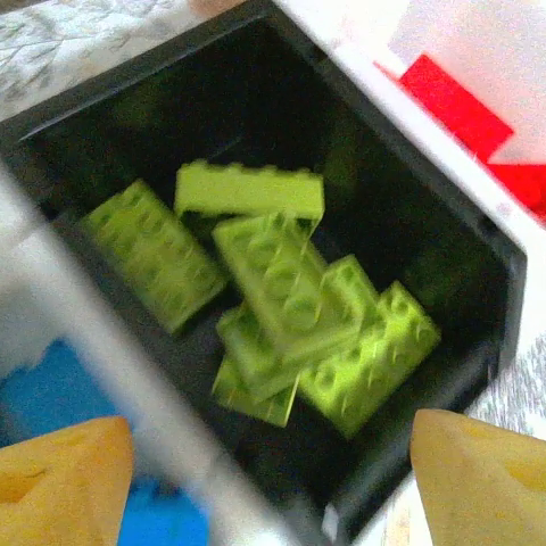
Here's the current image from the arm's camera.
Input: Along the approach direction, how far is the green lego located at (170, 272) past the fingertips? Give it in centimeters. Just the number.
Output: 9.7
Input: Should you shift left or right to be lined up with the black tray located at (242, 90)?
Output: left
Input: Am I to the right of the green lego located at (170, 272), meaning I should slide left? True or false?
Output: True
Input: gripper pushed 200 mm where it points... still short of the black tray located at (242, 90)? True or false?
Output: False
